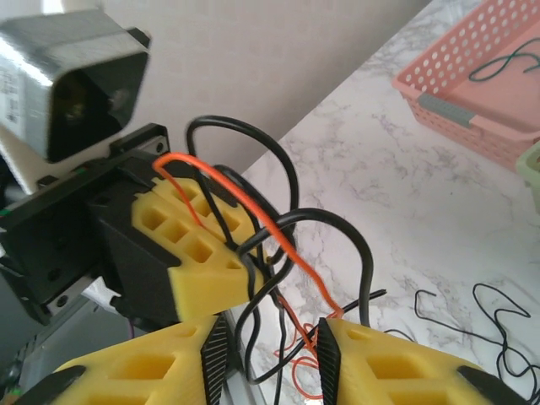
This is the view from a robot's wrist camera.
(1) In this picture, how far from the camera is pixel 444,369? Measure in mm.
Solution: In this image, the depth of pixel 444,369 is roughly 63 millimetres.
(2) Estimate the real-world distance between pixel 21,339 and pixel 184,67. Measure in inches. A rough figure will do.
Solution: A straight line from pixel 21,339 to pixel 184,67 would be 30 inches long.
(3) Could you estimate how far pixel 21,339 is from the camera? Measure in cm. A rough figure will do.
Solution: Looking through the camera, pixel 21,339 is about 81 centimetres away.
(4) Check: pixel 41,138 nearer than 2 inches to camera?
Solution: no
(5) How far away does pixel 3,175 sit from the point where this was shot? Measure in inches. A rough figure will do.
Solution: Pixel 3,175 appears at a camera distance of 7 inches.
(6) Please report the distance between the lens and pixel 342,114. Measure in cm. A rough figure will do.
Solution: The estimated depth of pixel 342,114 from the camera is 61 centimetres.
